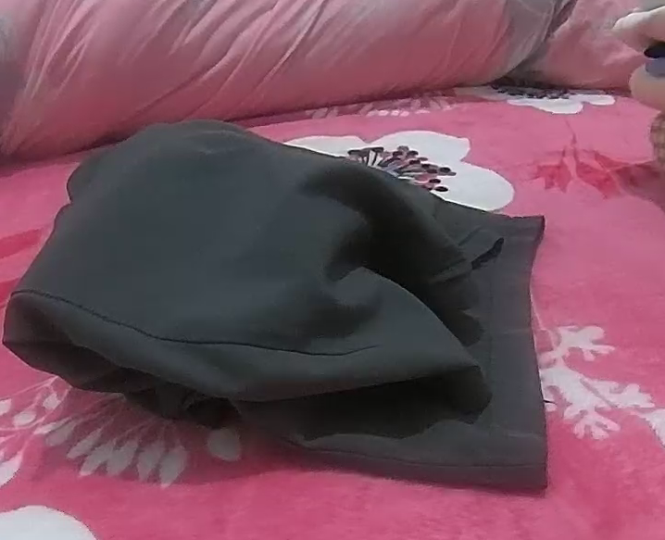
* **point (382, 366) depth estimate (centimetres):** 26.9
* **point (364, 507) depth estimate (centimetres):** 25.0
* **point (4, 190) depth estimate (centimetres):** 61.9
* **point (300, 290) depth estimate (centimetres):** 27.1
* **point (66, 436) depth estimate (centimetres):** 29.6
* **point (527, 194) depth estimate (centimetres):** 56.6
